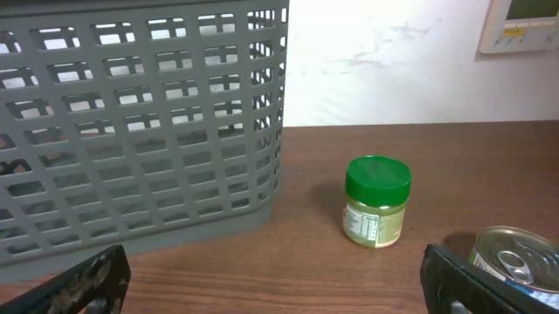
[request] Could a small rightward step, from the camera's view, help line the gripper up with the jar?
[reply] yes
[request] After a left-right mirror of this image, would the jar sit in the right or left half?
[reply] left
